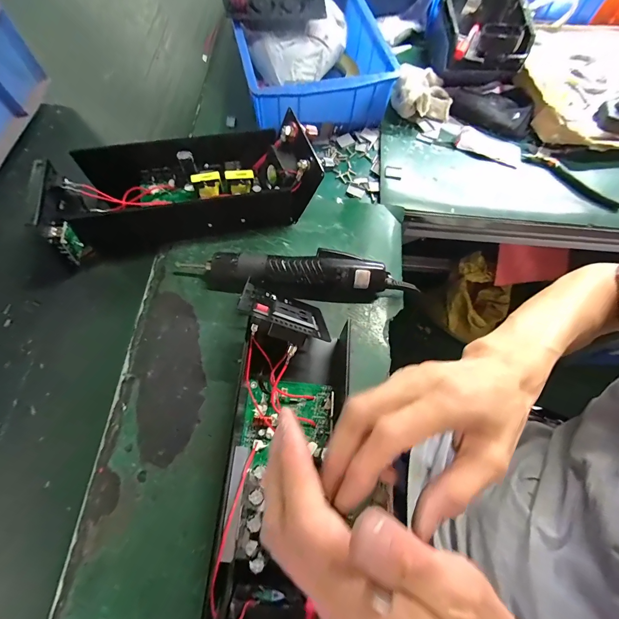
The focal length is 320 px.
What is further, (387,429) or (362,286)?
(362,286)

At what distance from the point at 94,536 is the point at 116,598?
0.172ft

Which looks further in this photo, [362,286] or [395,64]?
[395,64]

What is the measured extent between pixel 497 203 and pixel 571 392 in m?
0.849

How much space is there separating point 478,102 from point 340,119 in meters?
0.222

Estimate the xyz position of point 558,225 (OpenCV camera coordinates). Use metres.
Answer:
(0.336, -0.114, 0.434)

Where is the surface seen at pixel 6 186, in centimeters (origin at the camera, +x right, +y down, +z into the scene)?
(-40.6, -16.5, 43.2)

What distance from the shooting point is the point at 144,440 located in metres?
0.314

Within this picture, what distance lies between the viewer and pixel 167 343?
352 mm

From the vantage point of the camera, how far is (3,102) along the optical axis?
413mm

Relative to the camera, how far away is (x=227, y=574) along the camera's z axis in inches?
9.31

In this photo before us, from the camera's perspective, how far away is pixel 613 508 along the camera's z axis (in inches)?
9.63

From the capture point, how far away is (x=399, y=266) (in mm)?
410

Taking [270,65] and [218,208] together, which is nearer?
[218,208]

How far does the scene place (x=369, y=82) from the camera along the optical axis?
0.409 metres

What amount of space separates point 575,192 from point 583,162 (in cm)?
6.2

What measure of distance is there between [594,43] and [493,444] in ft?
2.253

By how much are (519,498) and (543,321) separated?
0.589 ft

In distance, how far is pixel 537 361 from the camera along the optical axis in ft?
0.777

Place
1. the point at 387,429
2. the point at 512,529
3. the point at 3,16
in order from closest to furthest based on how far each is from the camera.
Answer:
the point at 387,429, the point at 512,529, the point at 3,16

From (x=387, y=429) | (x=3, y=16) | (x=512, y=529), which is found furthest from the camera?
(x=3, y=16)

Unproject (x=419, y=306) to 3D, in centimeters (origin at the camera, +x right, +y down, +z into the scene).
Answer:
(39.6, -1.3, 115.6)

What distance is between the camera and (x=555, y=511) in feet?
0.971
